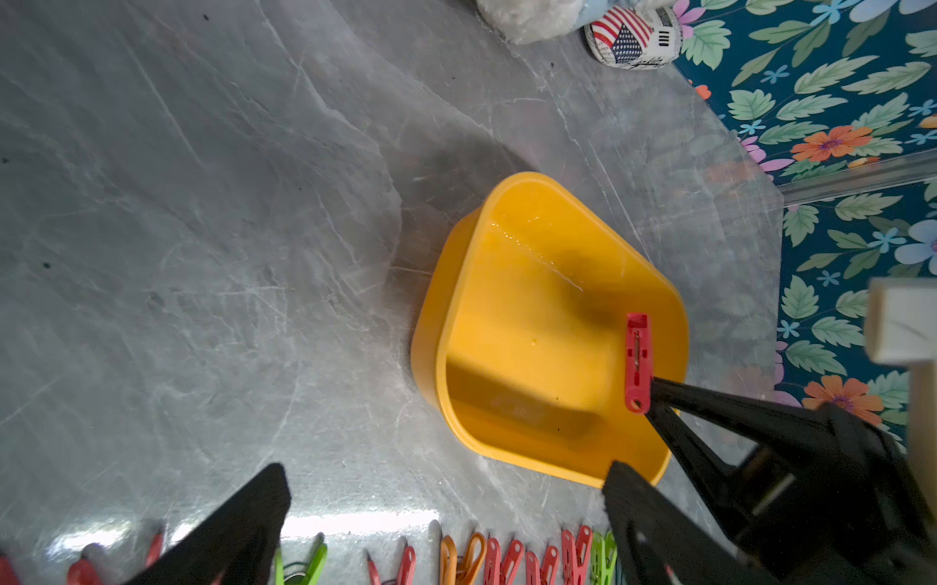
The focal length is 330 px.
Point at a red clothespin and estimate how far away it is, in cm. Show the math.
Location: (639, 362)
Opposite edges: (639, 313), (639, 412)
Apparent size = 412 - 313 = 99 px
Real size ≈ 5.7 cm
Distance from the camera = focal length × real size / apparent size = 330 × 5.7 / 99 = 19.0 cm
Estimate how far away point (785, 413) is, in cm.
15.3
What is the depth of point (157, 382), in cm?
16.1
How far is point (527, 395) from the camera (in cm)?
27.5
